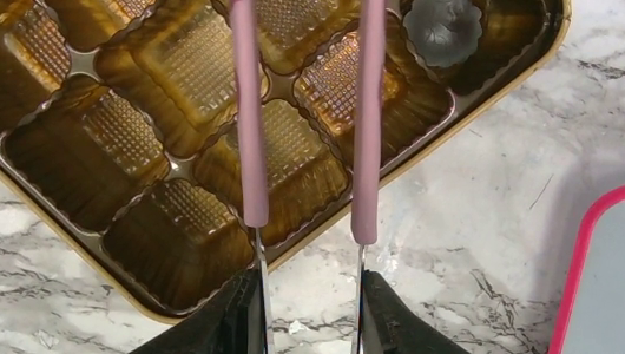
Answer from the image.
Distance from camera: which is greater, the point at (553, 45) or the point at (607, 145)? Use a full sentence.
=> Checking the point at (553, 45) against the point at (607, 145), the farther from the camera turns out to be the point at (607, 145).
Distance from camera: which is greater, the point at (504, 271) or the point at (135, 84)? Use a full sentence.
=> Checking the point at (504, 271) against the point at (135, 84), the farther from the camera turns out to be the point at (504, 271).
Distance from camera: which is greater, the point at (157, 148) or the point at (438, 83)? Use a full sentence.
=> Checking the point at (157, 148) against the point at (438, 83), the farther from the camera turns out to be the point at (157, 148).
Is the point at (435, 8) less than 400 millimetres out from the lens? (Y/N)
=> Y
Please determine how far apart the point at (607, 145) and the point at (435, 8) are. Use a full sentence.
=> Taking depth into account, the point at (607, 145) and the point at (435, 8) are 117 millimetres apart.
